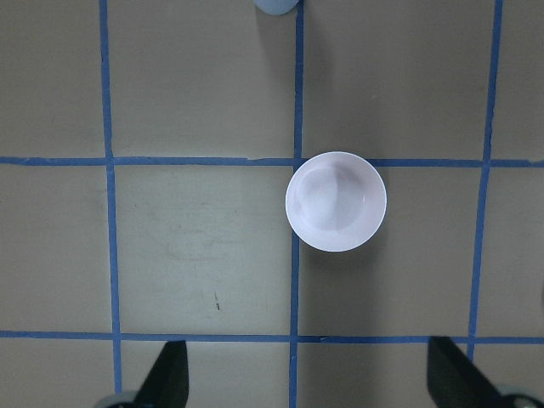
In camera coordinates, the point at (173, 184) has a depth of 0.50 m.
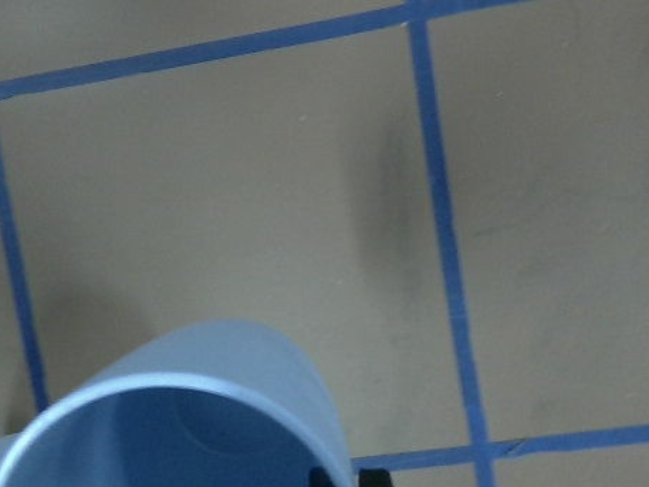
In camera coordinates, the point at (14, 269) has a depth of 0.37 m.
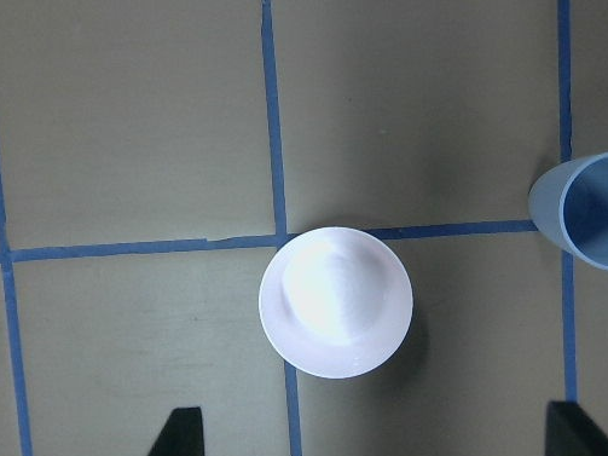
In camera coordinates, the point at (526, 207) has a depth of 0.45 m.
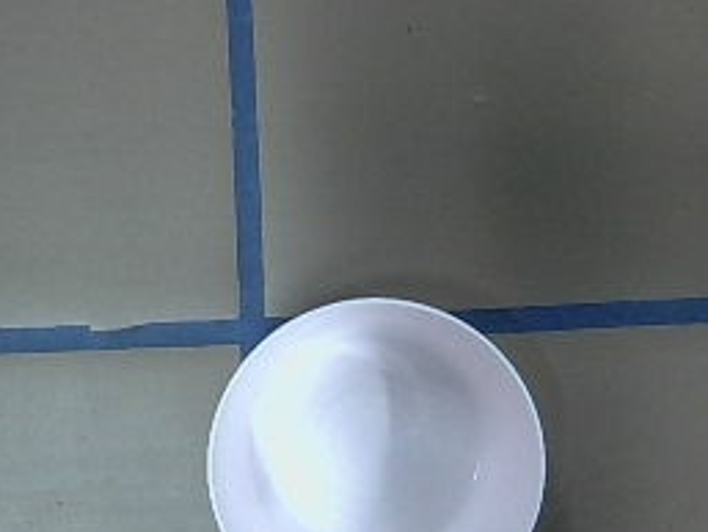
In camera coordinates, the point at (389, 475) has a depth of 0.49 m.
